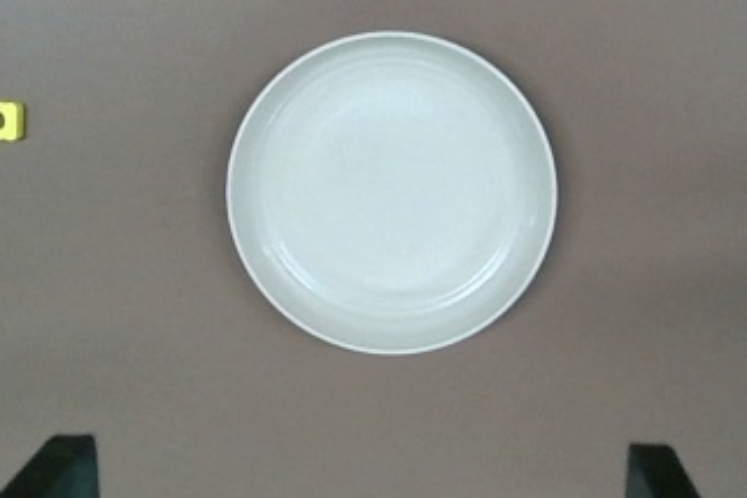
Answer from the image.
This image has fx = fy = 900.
Moving straight along its axis, the tool tip reaches the level of the plate seen at (389, 171) after 39.9 centimeters.
